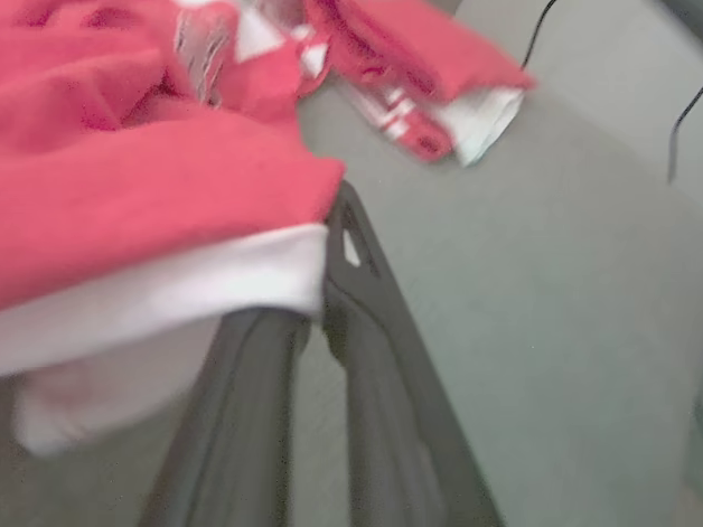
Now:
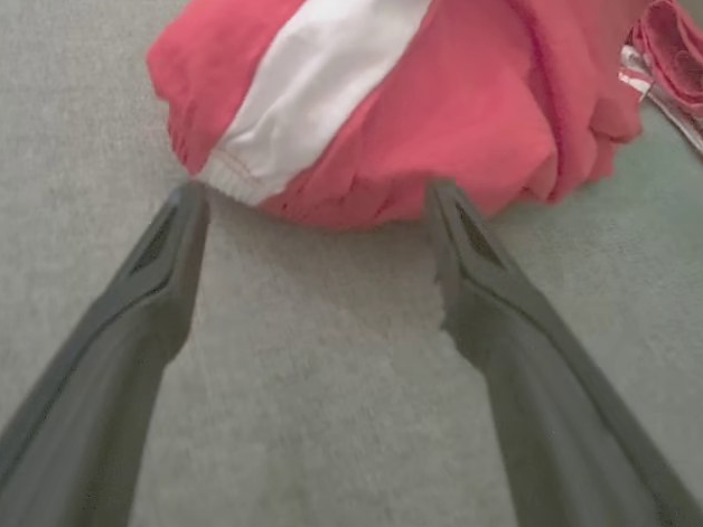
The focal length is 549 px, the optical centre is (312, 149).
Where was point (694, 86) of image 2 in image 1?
[362, 55]
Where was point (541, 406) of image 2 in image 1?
on the gripper
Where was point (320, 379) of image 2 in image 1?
out of view
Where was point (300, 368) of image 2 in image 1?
out of view
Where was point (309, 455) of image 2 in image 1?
out of view
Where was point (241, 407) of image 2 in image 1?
out of view
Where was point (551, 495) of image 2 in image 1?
on the gripper
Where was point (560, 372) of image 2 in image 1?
on the gripper
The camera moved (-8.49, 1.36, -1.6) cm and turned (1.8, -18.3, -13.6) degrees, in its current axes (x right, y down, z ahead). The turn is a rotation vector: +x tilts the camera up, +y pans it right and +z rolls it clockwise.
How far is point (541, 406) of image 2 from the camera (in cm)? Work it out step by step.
Same point in image 1: it moves with the camera, so can't triangulate
Depth ≈ 6.4 cm
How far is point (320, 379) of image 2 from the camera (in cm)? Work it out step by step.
Same point in image 1: out of view, so can't triangulate
Depth ≈ 14.7 cm
